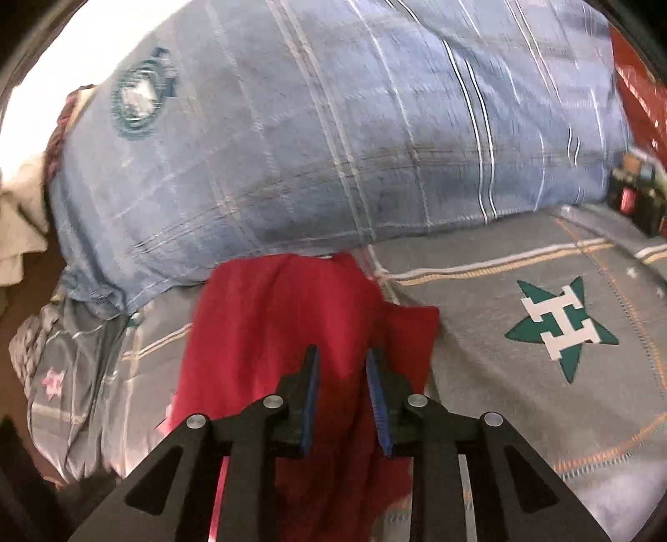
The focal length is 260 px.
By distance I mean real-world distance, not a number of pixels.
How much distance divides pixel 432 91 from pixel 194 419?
30.4cm

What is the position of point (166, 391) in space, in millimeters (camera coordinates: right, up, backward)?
(-218, -135, -252)

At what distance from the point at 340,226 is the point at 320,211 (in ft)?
0.100

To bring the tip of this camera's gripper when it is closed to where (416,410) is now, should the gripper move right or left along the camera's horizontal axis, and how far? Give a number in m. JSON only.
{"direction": "right", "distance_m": 0.024}

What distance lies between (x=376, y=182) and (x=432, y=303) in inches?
5.54

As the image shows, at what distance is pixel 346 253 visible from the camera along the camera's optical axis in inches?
12.40

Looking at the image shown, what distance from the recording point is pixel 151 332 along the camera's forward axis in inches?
13.18

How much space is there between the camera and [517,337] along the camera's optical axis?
16.3cm

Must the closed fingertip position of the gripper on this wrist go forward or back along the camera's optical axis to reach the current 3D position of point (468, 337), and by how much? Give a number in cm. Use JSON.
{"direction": "forward", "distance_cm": 5.3}

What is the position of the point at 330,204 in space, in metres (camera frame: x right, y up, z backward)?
(-0.008, 0.092, -0.283)

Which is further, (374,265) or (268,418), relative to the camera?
(374,265)

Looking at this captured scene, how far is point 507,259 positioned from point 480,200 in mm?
84

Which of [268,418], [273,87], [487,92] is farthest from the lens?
[273,87]

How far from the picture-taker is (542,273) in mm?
186

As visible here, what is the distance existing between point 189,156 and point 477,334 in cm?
37.8

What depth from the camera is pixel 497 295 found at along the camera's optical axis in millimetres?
194

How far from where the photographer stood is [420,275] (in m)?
0.242

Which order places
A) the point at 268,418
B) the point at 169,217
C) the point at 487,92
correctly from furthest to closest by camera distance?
the point at 169,217 > the point at 487,92 > the point at 268,418

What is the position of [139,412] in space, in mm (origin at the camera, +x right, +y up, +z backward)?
(-277, -177, -245)

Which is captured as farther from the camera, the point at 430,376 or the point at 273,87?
the point at 273,87

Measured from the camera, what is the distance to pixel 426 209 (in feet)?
0.888

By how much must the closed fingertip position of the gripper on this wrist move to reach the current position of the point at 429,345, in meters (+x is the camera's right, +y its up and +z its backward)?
(0.060, -0.004, -0.032)

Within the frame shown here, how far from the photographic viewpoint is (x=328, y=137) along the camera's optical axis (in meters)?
0.240

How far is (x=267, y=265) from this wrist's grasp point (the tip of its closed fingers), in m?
0.126

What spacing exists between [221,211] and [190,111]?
0.148 m

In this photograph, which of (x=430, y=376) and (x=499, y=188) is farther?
(x=499, y=188)

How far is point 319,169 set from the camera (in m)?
0.260
